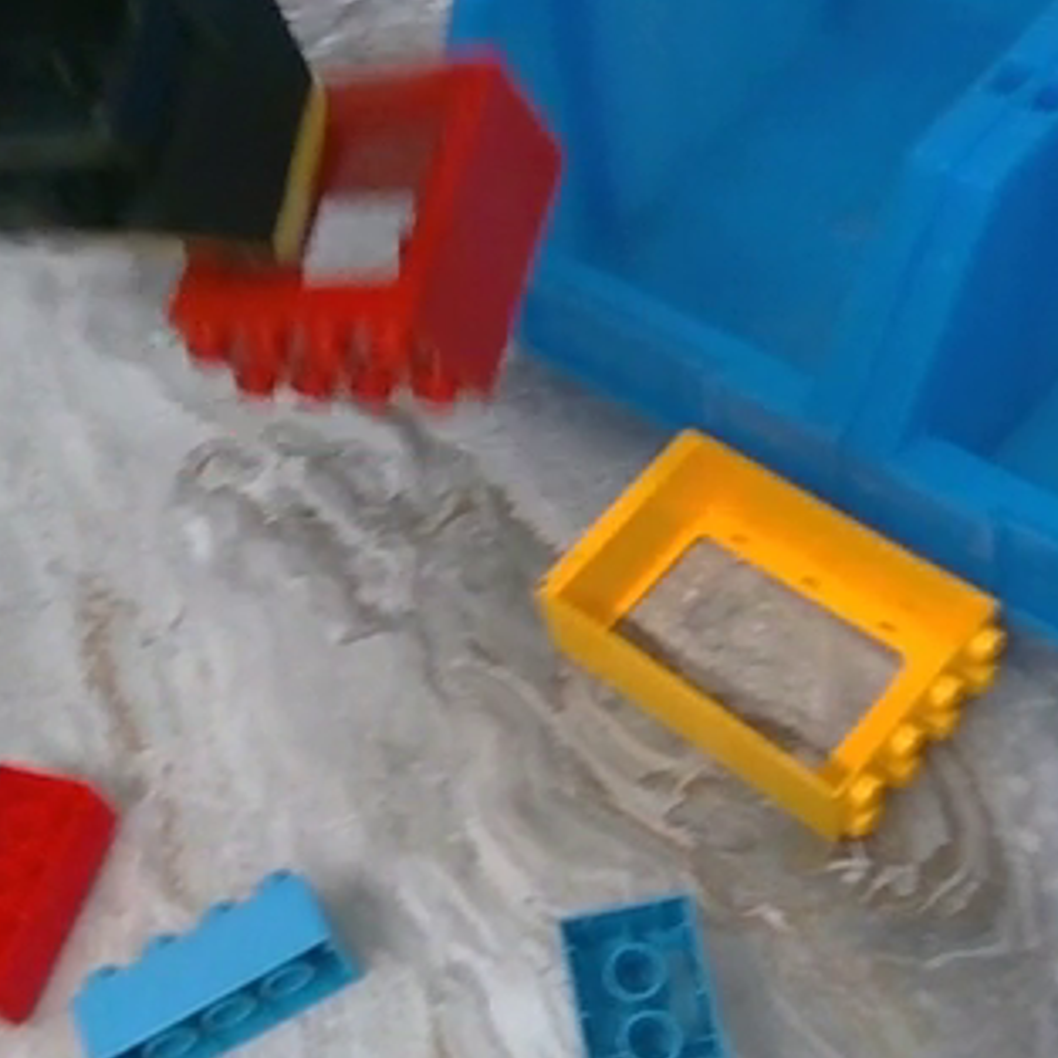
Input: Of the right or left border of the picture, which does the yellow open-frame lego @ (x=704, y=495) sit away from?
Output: Left.
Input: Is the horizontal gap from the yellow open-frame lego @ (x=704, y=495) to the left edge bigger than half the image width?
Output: Yes.
